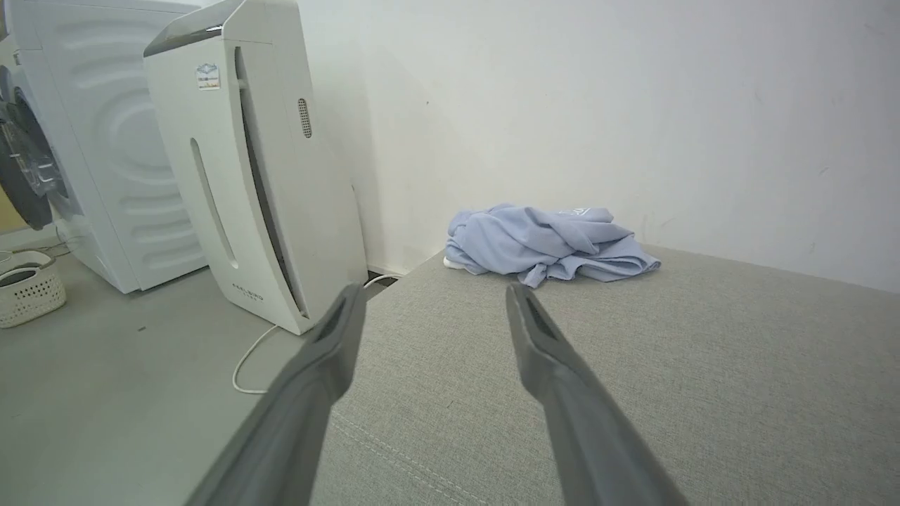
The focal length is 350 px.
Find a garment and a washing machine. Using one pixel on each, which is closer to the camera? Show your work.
Garment: pixel (508, 239), depth ≈ 42.4 cm
Washing machine: pixel (86, 178), depth ≈ 97.5 cm
Comparison: 42.4 < 97.5
Closer: garment
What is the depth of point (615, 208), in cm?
71.4
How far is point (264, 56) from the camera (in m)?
0.685
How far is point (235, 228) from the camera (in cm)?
84.4
